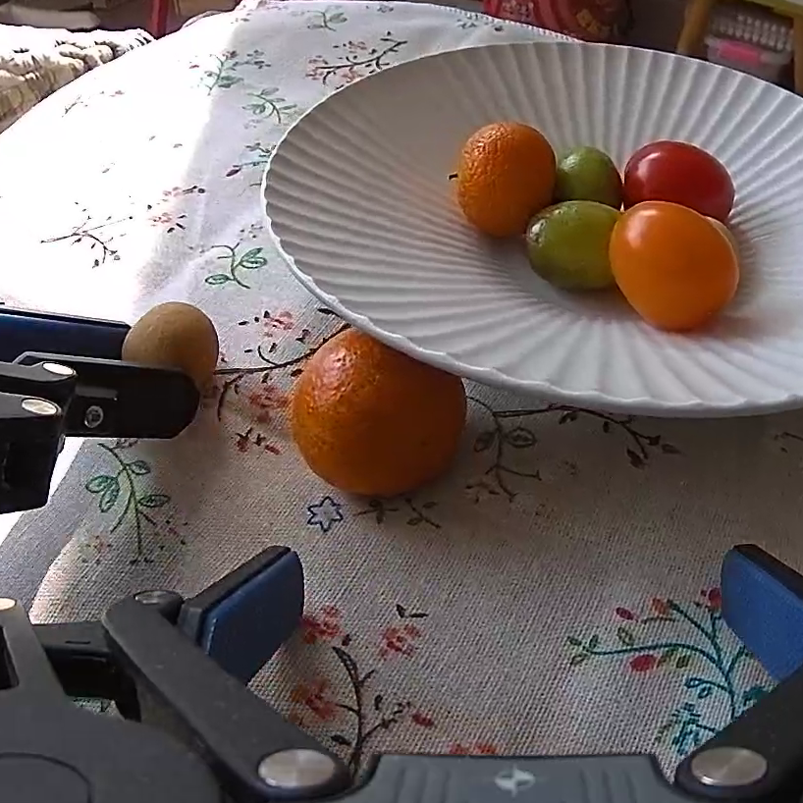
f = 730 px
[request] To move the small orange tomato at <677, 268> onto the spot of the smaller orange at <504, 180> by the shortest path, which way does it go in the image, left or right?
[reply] left
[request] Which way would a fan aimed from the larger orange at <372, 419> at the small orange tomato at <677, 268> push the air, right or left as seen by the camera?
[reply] right
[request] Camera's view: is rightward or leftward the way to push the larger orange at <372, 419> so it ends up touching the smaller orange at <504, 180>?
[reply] rightward
